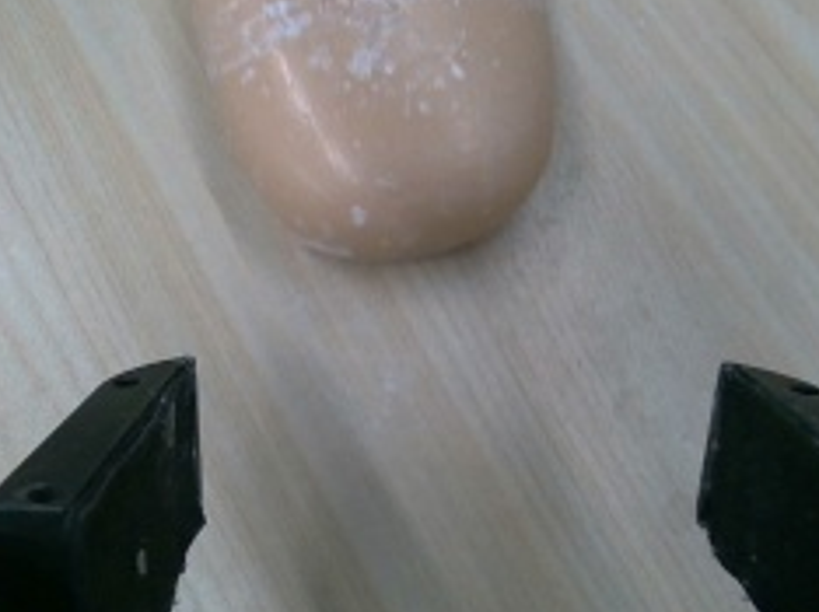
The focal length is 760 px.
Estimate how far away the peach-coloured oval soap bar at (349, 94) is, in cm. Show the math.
Actual size ≈ 5.3 cm
Opposite edges: (215, 94), (551, 94)
Size in pixels = 551 - 215 = 336 px
Distance from the camera = focal length × actual size / size in pixels = 760 × 5.3 / 336 = 12.0 cm
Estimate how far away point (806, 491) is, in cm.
7.6
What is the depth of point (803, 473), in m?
0.076
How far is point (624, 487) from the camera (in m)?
0.133
